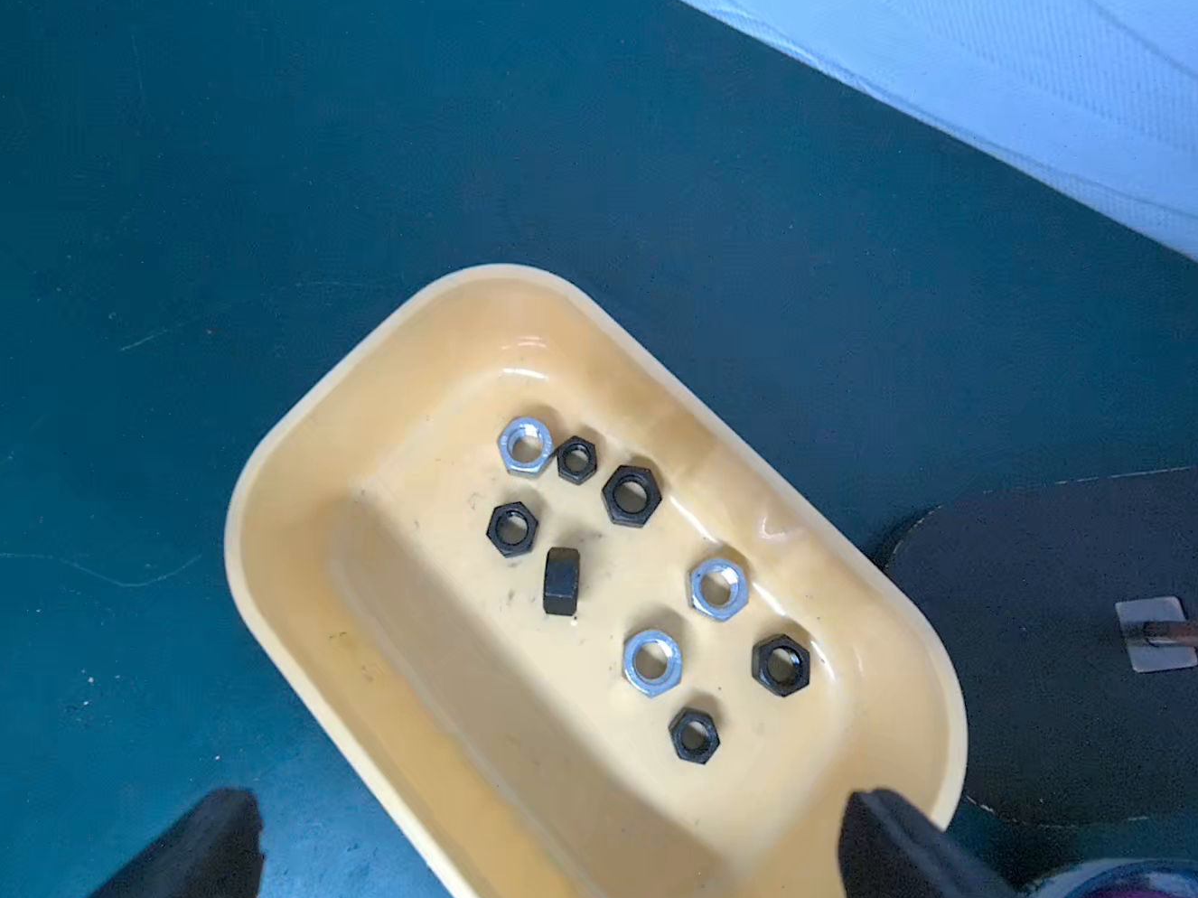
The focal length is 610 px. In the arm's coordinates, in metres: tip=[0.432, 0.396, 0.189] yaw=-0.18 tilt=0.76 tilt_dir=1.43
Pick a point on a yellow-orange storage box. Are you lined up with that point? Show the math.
Yellow-orange storage box: pixel (499, 731)
Going straight down, the gripper lands at: (552, 736)
Gap right in the picture: about -0.023 m
Gap up in the picture: about 0.002 m
Picture right, in the arm's axes = (cos(yaw), sin(yaw)) = (cos(-0.18), sin(-0.18)) = (0.984, -0.179)
Picture up, in the arm's axes = (-sin(yaw), cos(yaw)) = (0.179, 0.984)
Move = gap right * picture right + gap up * picture up = -0.023 * (0.984, -0.179) + 0.002 * (0.179, 0.984) = (-0.022, 0.006) m
Goal = tip + move = (0.432, 0.396) + (-0.022, 0.006) = (0.410, 0.402) m
Length of the move = sqrt((-0.022)^2 + 0.006^2) = 0.023 m
Lined up (within 0.02 m)? 0.023 >= 0.02, so no
